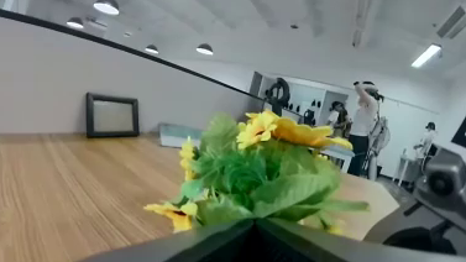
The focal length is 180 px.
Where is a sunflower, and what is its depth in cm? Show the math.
Pixel: (260, 130)
Endpoints: (238, 134), (281, 119)
Size in pixels = sqrt((281 - 238)**2 + (134 - 119)**2) = 46 px
Physical size ~ 3.5 cm
Depth = focal length * physical size / size in pixels = 180 * 3.5 / 46 = 13.7 cm
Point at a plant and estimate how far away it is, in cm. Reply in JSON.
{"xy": [260, 167], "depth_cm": 12.7}
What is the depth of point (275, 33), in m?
5.28
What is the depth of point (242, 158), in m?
0.13
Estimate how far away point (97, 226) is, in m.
0.15
